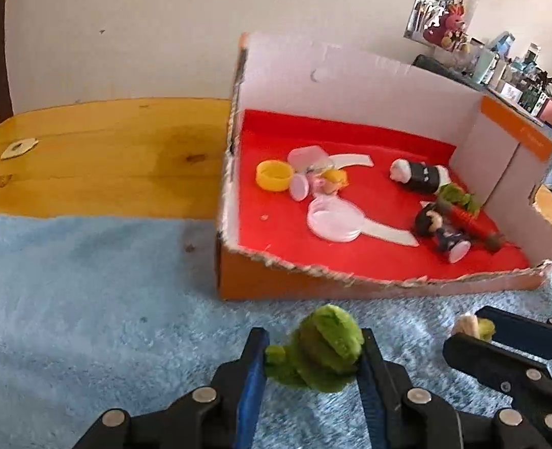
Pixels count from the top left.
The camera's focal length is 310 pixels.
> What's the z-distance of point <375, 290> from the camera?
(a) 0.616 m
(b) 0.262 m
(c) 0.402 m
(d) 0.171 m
d
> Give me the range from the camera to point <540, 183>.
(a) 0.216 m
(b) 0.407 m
a
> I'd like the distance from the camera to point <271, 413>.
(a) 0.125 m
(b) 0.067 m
a
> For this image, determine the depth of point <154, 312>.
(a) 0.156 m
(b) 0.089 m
a
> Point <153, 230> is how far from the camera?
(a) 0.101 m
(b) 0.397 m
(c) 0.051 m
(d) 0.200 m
d
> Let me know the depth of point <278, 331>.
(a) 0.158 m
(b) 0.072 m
a
